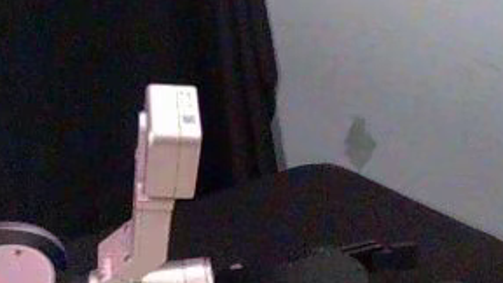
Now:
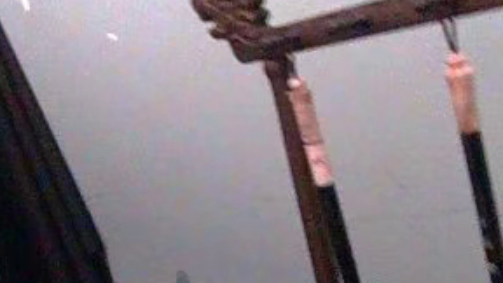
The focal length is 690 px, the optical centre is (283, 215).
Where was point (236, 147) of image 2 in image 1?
[474, 6]
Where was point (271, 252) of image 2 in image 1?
[474, 117]
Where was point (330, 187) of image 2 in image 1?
out of view
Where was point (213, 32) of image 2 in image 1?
out of view
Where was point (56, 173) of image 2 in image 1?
out of view
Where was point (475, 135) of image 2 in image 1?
out of view
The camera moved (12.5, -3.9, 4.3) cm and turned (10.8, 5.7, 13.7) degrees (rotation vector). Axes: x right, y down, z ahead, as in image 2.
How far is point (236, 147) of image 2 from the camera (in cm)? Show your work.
In image 1: (474, 6)
Lens distortion: small
With the camera's turn undone = (474, 6) rotated by (-10.8, -5.7, -13.7) degrees = (360, 115)
Parallax in x = 360 - 236 = 124 px
Pixels from centre = 360 - 283 = 77 px
Depth = (focal length * move right - pixels from centre * move ahead) / parallax = (690 * 12.5 - 77 * 4.3) / 124 = (8625 - 331.1) / 124 = 8293.9 / 124 = 66.9 cm
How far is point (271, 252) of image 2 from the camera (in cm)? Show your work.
In image 1: (474, 117)
Lens distortion: small
With the camera's turn undone = (474, 117) rotated by (-10.8, -5.7, -13.7) degrees = (388, 214)
Parallax in x = 388 - 271 = 117 px
Pixels from centre = 388 - 283 = 105 px
Depth = (focal length * move right - pixels from centre * move ahead) / parallax = (690 * 12.5 - 105 * 4.3) / 117 = (8625 - 451.5) / 117 = 8173.5 / 117 = 69.9 cm
